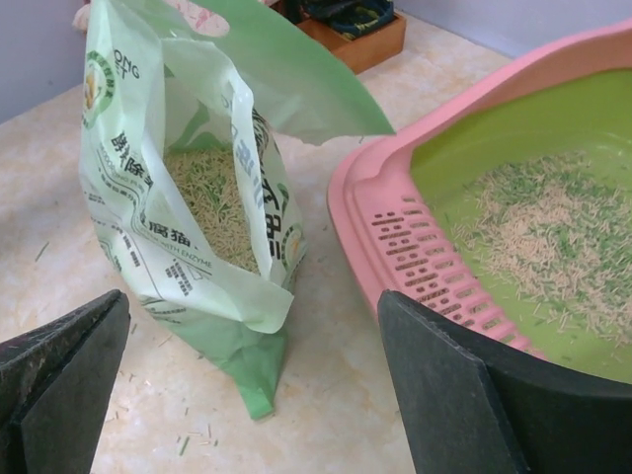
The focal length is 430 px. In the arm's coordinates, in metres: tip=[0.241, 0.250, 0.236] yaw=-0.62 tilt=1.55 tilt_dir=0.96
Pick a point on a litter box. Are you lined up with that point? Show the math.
Litter box: at (589, 96)
Going straight down, the gripper lands at: (297, 451)
Offset right in the picture ≈ 0.297 m
Offset up in the picture ≈ 0.282 m
Picture right, in the arm's axes = (cos(yaw), sin(yaw)) = (cos(-0.62), sin(-0.62)) = (0.814, -0.581)
Picture up, in the arm's axes = (-sin(yaw), cos(yaw)) = (0.581, 0.814)
Move = offset right * picture right + offset up * picture up = 0.297 * (0.814, -0.581) + 0.282 * (0.581, 0.814) = (0.406, 0.057) m
New position = tip + move = (0.241, 0.250) + (0.406, 0.057) = (0.647, 0.307) m
Distance to move = sqrt(0.406^2 + 0.057^2) = 0.410 m
Lined up (within 0.02 m)? 0.410 >= 0.02, so no
